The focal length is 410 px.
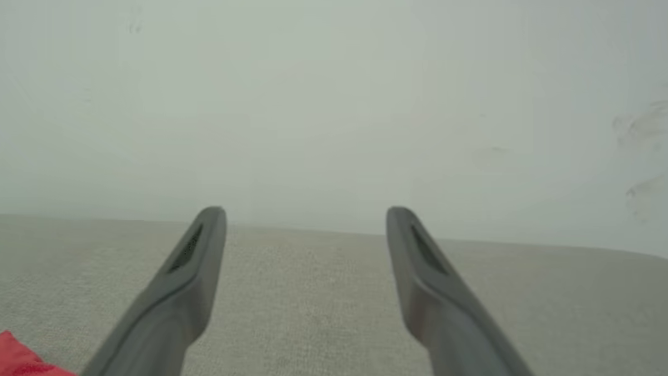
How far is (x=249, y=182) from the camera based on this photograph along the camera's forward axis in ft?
2.220

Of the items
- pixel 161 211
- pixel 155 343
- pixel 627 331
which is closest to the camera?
pixel 155 343

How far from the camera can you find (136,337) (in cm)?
6.6

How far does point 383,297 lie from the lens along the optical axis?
37.3cm

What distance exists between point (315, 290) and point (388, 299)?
0.067 m

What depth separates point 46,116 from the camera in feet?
2.252

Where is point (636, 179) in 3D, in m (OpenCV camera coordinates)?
(0.427, -0.012, 0.599)

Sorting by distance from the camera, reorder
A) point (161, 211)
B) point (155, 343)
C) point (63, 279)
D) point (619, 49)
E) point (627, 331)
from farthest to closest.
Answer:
1. point (161, 211)
2. point (619, 49)
3. point (63, 279)
4. point (627, 331)
5. point (155, 343)

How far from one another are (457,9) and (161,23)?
0.430 meters

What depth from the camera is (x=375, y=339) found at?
31.9 centimetres

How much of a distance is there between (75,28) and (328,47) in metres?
0.414

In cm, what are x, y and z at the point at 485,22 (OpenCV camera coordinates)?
(19.8, -21.8, 55.5)

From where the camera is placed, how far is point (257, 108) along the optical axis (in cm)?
63.3

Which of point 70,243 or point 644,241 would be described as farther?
point 644,241

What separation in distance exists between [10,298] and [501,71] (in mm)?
634

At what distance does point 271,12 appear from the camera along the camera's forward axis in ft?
1.908

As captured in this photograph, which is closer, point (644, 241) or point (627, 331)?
point (627, 331)

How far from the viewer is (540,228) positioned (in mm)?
642

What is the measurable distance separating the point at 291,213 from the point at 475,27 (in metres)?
0.387

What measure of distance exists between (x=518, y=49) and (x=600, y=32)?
0.326ft

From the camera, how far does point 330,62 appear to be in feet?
1.955

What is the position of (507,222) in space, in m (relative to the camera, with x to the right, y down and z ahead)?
(0.265, 0.052, 0.645)
